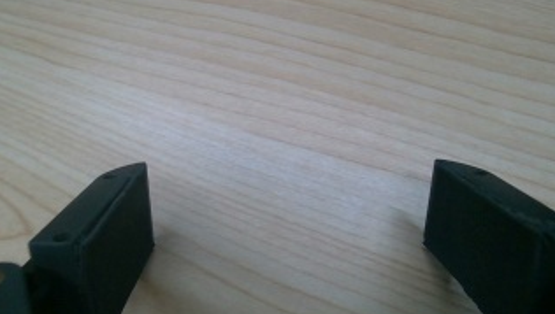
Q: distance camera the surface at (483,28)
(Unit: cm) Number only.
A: 14.5
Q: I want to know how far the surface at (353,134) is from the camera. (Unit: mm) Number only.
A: 120
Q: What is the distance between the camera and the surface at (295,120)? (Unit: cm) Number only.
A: 12.2
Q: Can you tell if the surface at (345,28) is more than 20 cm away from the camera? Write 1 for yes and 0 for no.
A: 0
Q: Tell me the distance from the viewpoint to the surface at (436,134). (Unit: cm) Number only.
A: 12.1
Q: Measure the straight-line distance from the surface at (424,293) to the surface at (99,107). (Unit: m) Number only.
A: 0.110
